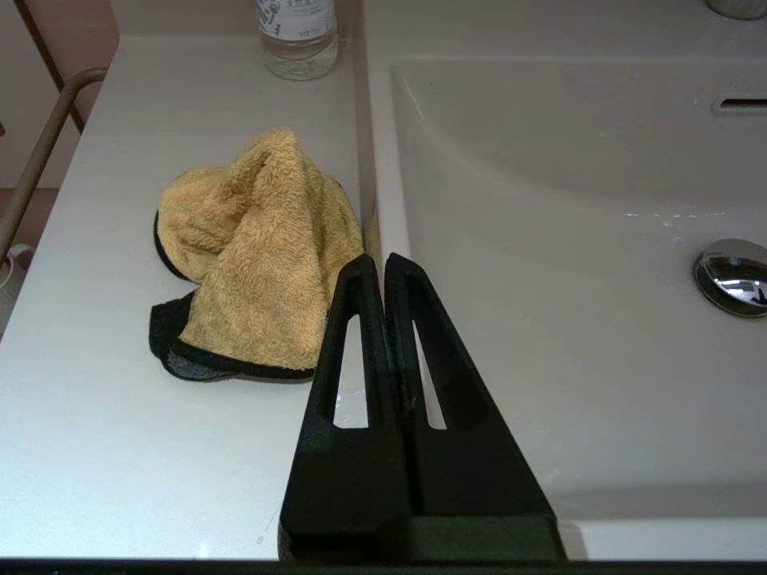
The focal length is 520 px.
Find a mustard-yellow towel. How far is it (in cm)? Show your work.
Pixel: (258, 256)
Opposite edges: (252, 378), (264, 133)
Size in the image = √((264 − 252)² + (378 − 133)²) = 245 px
True size ≈ 12.8 cm
Distance = focal length × true size / size in the image = 520 × 12.8 / 245 = 27.2 cm
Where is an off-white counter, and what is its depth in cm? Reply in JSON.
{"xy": [86, 416], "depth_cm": 28.4}
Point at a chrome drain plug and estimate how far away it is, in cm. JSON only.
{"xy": [743, 276], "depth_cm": 40.0}
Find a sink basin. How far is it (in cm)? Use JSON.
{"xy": [582, 200], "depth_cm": 45.6}
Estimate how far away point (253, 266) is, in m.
0.271
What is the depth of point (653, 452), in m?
0.318
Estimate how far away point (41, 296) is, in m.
0.329
